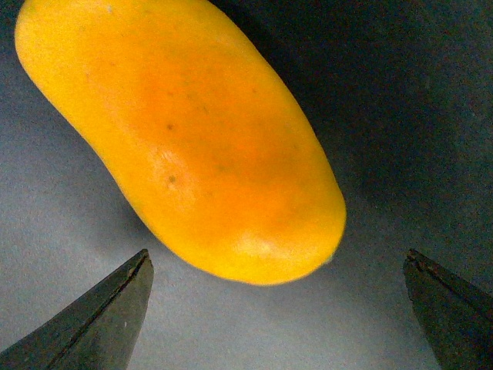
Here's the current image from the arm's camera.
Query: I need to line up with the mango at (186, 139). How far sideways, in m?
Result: Left by 0.024 m.
